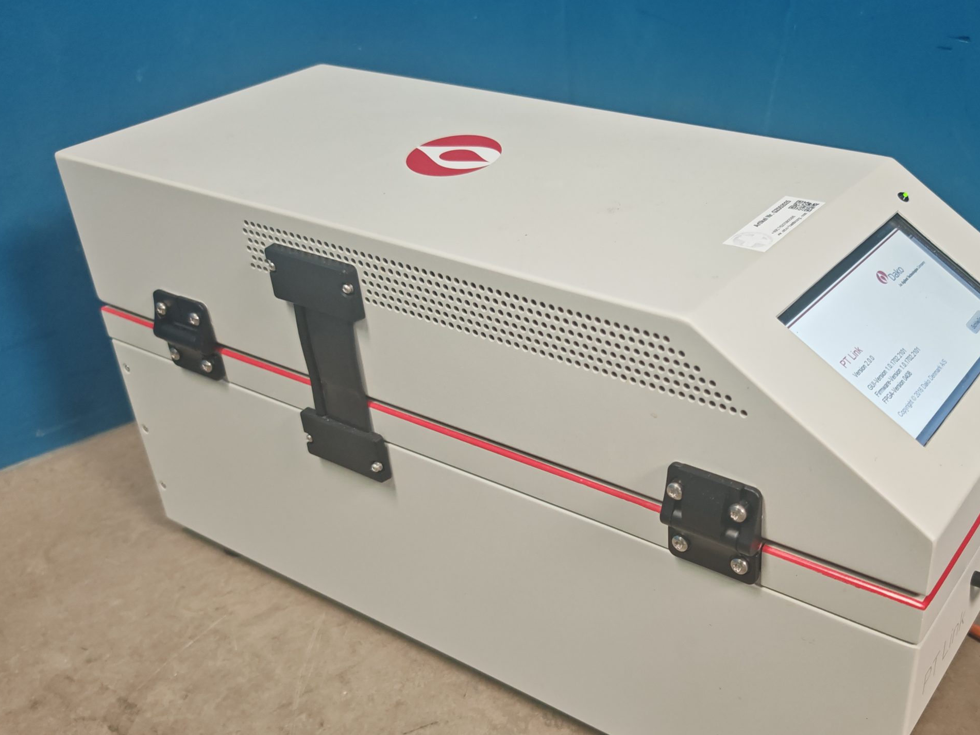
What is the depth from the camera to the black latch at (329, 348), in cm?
67.1
